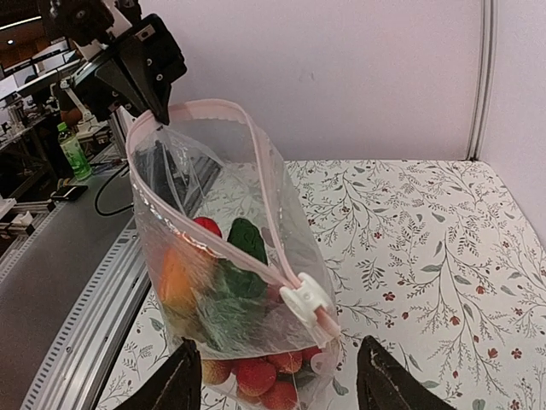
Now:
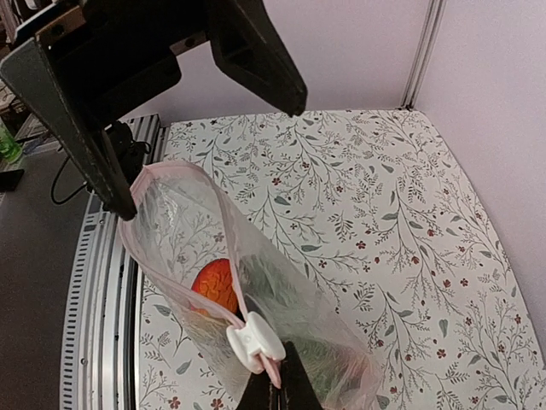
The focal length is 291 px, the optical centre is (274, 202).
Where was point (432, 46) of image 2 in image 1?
[490, 86]
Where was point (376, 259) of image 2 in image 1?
[404, 314]
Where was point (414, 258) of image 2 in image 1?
[453, 318]
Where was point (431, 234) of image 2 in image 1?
[480, 291]
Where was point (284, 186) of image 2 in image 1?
[317, 228]
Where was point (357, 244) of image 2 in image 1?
[385, 295]
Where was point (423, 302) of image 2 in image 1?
[456, 374]
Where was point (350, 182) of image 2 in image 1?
[391, 229]
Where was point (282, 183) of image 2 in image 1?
[316, 224]
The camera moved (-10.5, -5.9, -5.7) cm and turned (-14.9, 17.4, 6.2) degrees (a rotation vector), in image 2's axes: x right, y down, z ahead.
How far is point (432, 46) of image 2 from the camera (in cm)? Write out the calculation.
In image 1: (490, 86)
Lens distortion: too large to triangulate
Depth ≈ 62.0 cm
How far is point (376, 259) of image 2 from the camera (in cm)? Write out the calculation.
In image 1: (404, 314)
Lens distortion: too large to triangulate
Depth ≈ 47.4 cm
